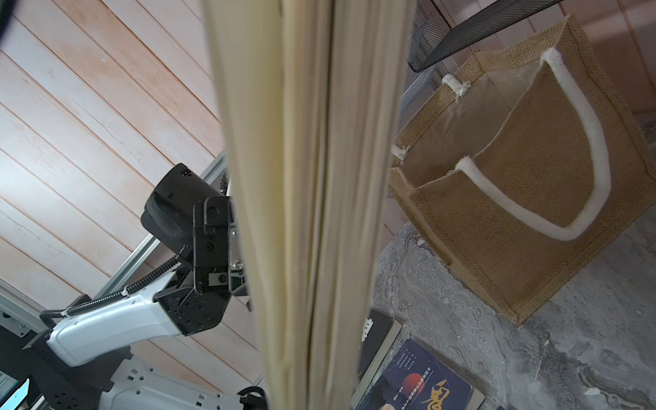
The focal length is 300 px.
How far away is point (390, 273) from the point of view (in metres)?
0.687

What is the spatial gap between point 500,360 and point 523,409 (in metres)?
0.060

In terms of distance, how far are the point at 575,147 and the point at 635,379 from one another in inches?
8.97

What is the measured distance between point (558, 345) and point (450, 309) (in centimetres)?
16.0

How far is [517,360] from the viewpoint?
0.370 metres

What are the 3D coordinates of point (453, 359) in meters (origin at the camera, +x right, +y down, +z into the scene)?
(0.183, 0.211, 0.433)

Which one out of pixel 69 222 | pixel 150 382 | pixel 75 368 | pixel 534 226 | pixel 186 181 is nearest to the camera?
pixel 186 181

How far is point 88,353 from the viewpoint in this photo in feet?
1.130

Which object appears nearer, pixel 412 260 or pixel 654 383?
pixel 654 383

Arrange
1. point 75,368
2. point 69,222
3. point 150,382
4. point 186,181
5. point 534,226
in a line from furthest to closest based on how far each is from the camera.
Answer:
1. point 69,222
2. point 150,382
3. point 75,368
4. point 534,226
5. point 186,181

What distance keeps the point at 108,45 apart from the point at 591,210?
83.6 cm

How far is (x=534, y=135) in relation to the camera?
357mm

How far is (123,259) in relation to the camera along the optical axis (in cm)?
66.1

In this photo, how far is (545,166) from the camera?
367 mm

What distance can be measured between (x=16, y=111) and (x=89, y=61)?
0.173m

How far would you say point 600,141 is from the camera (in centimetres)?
31.0

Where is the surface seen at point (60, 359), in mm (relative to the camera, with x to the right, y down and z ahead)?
(-333, 179, 343)

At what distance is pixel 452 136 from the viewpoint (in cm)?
51.9

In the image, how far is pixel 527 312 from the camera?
398 mm

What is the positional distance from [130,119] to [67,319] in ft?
1.419

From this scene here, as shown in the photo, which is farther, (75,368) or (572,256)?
(572,256)

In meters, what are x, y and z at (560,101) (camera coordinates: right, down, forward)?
(0.251, -0.103, 0.343)
